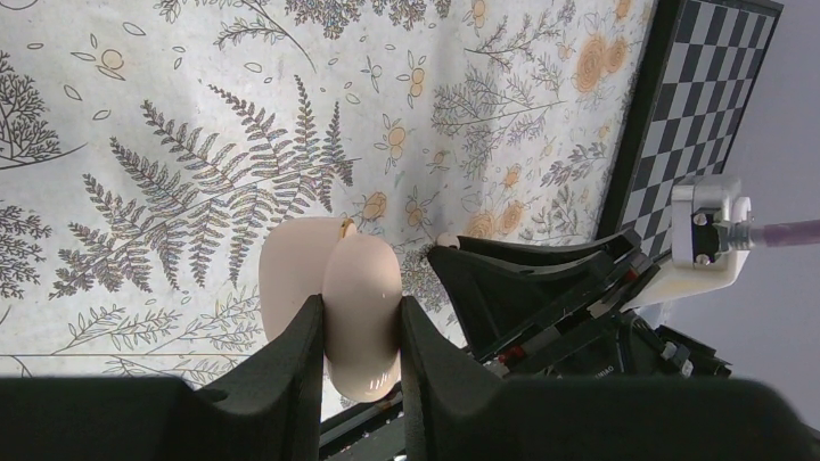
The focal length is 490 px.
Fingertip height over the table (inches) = 5
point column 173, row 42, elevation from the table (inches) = 0
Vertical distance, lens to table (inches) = 8
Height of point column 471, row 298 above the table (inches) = 2
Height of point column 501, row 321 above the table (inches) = 3
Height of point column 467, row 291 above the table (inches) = 2
